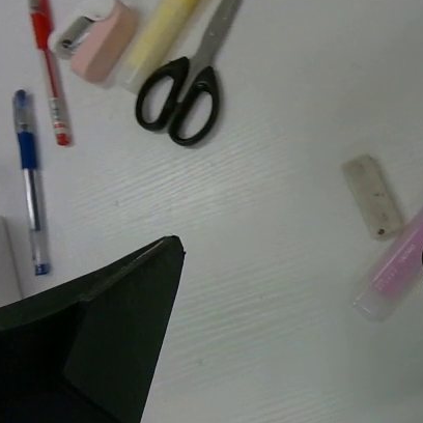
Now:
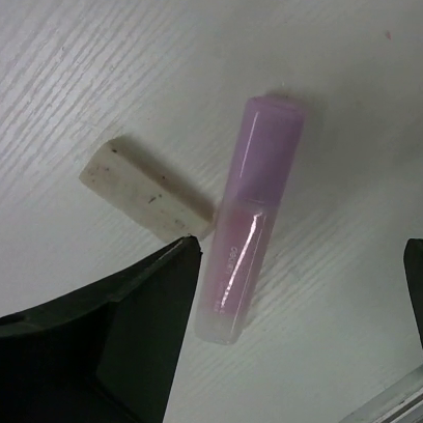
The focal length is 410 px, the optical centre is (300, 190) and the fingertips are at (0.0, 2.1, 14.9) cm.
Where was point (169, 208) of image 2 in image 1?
[383, 204]
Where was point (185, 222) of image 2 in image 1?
[388, 217]
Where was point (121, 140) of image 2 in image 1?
[373, 158]
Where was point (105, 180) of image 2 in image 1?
[355, 171]
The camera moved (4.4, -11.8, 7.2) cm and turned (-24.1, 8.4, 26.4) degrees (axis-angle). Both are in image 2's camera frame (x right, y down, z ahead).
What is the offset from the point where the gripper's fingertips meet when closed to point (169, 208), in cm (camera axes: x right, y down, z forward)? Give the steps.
Match in image 1: (383, 204)
Lens distortion: small
With the camera's turn undone = (383, 204) rotated by (24.1, -8.4, -26.4) degrees = (284, 2)
Shift in y = 2 - 208 = -206 px
Pixels from centre = 2 - 190 = -188 px
Depth = (focal length * move down - pixels from centre * move ahead) / shift = (410 * (-11.8) - (-188) * 7.2) / (-206) = (-4838 - (-1353.6)) / (-206) = -3484.4 / (-206) = 16.9 cm
Right of the camera = (x - centre x) * depth / focal length = (169 - 300) * 16.9 / 410 = -5.4 cm
Down from the camera = (y - centre y) * depth / focal length = (208 - 190) * 16.9 / 410 = 0.7 cm
Offset = (right, down, depth) - fingertips = (-5.4, 0.7, 16.9) - (0.0, 2.1, 14.9) = (-5.4, -1.4, 2.0) cm
Between the fingers? no
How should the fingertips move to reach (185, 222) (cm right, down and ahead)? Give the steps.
Match in image 1: (388, 217)
Lens distortion: small
With the camera's turn undone = (388, 217) rotated by (24.1, -8.4, -26.4) degrees = (294, 14)
Shift in y = 14 - 222 = -208 px
Pixels from centre = 14 - 190 = -176 px
Depth = (focal length * move down - pixels from centre * move ahead) / shift = (410 * (-11.8) - (-176) * 7.2) / (-208) = (-4838 - (-1267.2)) / (-208) = -3570.8 / (-208) = 17.2 cm
Right of the camera = (x - centre x) * depth / focal length = (185 - 300) * 17.2 / 410 = -4.8 cm
Down from the camera = (y - centre y) * depth / focal length = (222 - 190) * 17.2 / 410 = 1.3 cm
Offset = (right, down, depth) - fingertips = (-4.8, 1.3, 17.2) - (0.0, 2.1, 14.9) = (-4.8, -0.8, 2.3) cm
Between the fingers? no
